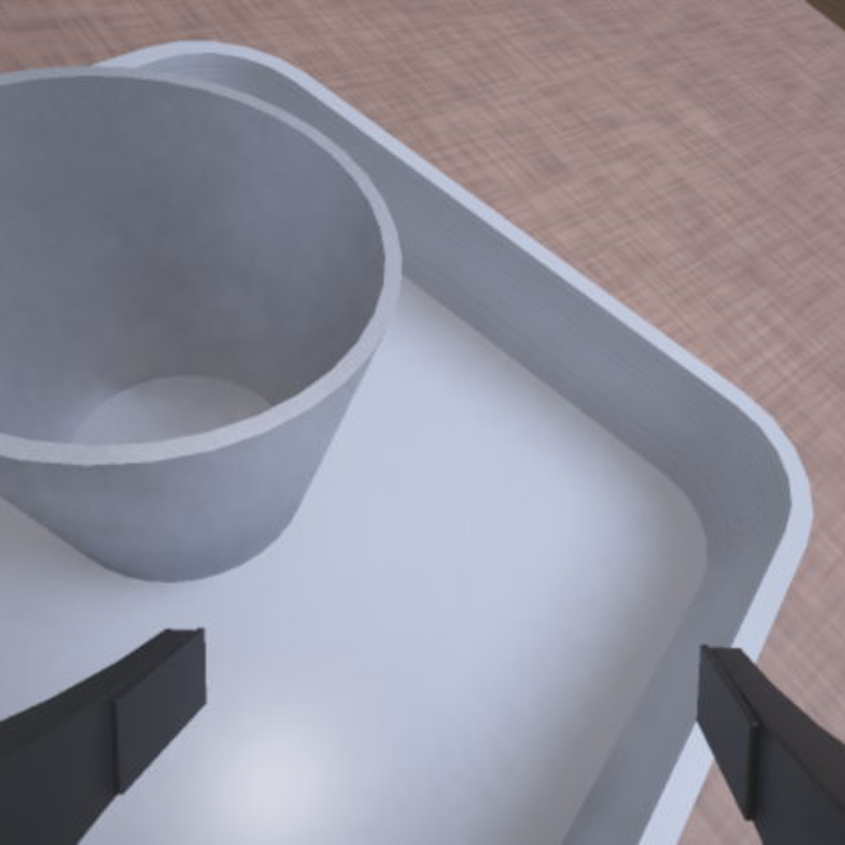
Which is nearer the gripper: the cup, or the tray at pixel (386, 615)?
the tray
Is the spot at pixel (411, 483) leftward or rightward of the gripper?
left
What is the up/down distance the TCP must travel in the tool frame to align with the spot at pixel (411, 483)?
1.4cm up
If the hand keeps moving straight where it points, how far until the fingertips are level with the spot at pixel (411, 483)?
around 8.9cm
